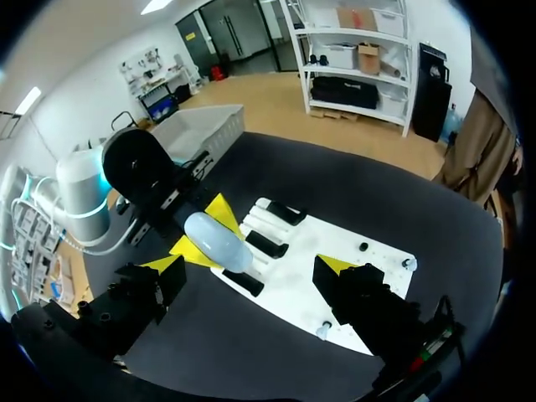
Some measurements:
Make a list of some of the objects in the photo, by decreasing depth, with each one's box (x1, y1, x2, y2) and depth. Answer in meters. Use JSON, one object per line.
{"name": "black bag", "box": [311, 76, 379, 109], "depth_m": 1.468}
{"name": "white metal shelf", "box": [309, 99, 405, 126], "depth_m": 1.344}
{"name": "white metal shelf", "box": [303, 64, 410, 88], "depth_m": 0.974}
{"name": "white plastic crate", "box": [152, 105, 245, 176], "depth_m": 0.599}
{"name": "black plastic clip", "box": [266, 201, 307, 226], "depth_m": 0.278}
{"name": "black plastic clip", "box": [245, 230, 289, 259], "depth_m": 0.237}
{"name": "white board", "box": [211, 198, 415, 355], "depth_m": 0.216}

